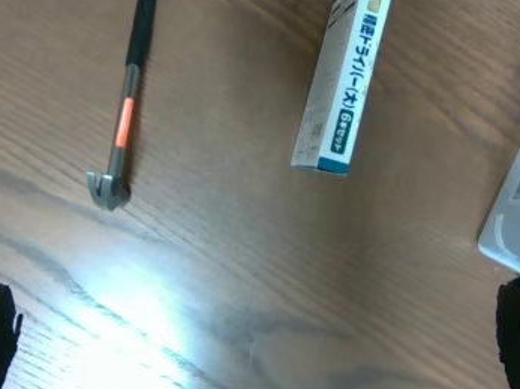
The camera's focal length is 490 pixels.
Query: Hey, is the hand aimed at the box at [363, 2] to within about 3 cm?
Result: No
Query: Sideways distance, fingertips to the hammer at [110, 190]? I need it in centimeters. Reply in plain English.
Result: About 9.4 cm to the left.
Query: Would the box at [363, 2] remain out ahead of the end effector after it moves 11 cm forward?
Result: Yes
Query: I need the approach-axis distance from the fingertips to the hammer at [110, 190]. I need it in centimeters. Reply in plain English.
Result: 19.1 cm or so.
